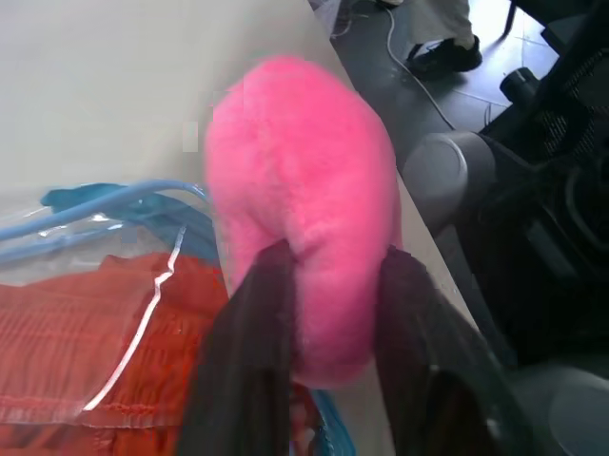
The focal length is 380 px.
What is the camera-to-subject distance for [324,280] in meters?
0.076

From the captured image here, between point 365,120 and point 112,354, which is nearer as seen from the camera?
point 365,120

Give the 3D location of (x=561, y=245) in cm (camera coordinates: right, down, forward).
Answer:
(20.8, 1.3, 29.9)

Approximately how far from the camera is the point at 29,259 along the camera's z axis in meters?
0.158

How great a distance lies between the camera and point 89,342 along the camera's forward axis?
12.8cm

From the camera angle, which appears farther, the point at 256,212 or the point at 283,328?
the point at 256,212

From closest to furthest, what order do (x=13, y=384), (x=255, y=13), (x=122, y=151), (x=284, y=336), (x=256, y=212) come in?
(x=284, y=336) → (x=256, y=212) → (x=13, y=384) → (x=122, y=151) → (x=255, y=13)

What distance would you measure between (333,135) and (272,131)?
0.044ft

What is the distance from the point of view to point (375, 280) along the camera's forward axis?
7.7cm

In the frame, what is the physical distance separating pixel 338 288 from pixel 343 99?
0.045 m

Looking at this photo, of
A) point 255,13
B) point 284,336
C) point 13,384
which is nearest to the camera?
point 284,336

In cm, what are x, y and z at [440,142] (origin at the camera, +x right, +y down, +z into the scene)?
(13.6, -8.7, 37.5)

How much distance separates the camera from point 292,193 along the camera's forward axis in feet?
0.261

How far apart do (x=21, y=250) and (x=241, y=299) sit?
14.4 centimetres

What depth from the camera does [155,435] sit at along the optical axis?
0.388 feet

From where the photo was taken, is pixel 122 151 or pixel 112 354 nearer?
pixel 112 354

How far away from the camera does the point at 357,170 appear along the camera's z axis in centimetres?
8.0

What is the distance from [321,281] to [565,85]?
22.44 inches

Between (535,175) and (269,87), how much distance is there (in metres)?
0.318

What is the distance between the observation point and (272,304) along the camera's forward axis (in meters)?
0.065

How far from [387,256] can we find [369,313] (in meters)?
0.012

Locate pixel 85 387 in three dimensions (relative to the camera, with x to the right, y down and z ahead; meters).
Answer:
(-0.072, 0.052, 0.122)

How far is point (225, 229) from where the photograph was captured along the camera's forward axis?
0.097m
